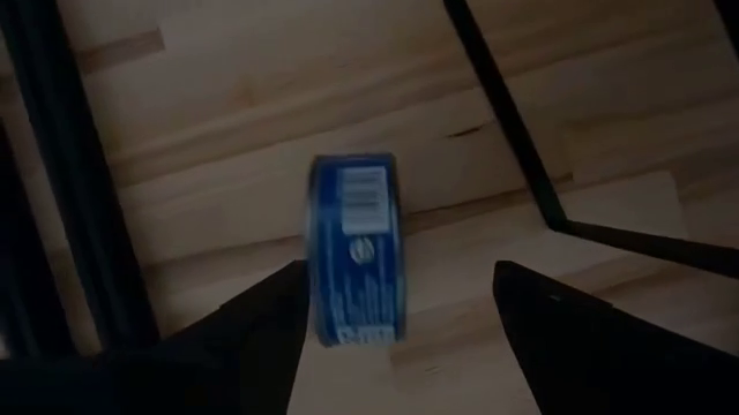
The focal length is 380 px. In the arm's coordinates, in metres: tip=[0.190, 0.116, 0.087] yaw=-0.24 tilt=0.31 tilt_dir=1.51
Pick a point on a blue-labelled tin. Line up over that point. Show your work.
Blue-labelled tin: at (355, 242)
Spot straight below the gripper: (405, 267)
Error right in the image ≈ -0.016 m
Error up in the image ≈ 0.008 m
Image right, in the arm's axes = (cos(yaw), sin(yaw)) = (cos(-0.24), sin(-0.24)) = (0.971, -0.238)
Image up, in the arm's axes = (-sin(yaw), cos(yaw)) = (0.238, 0.971)
Move = error right × image right + error up × image up = -0.016 × (0.971, -0.238) + 0.008 × (0.238, 0.971) = (-0.014, 0.012) m
Goal = tip + move = (0.190, 0.116) + (-0.014, 0.012) = (0.176, 0.128) m
Distance to move = √((-0.014)² + 0.012²) = 0.018 m
Lined up to begin with (within 0.02 m)? 0.018 < 0.02, so yes
